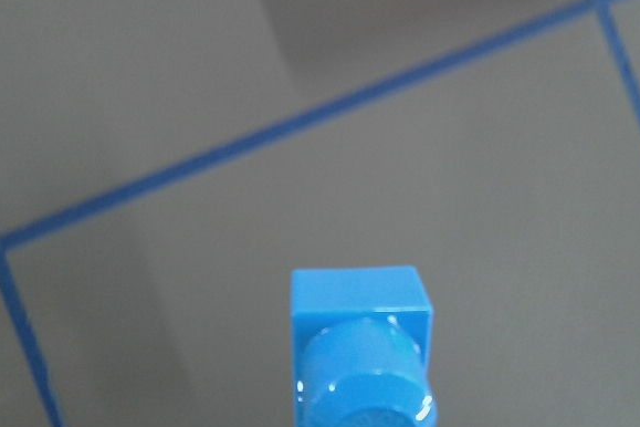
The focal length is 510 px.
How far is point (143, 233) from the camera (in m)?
0.33
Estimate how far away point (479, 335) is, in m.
0.35
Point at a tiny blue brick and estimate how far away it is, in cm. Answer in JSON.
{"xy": [366, 422], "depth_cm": 12.3}
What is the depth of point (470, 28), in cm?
34.8
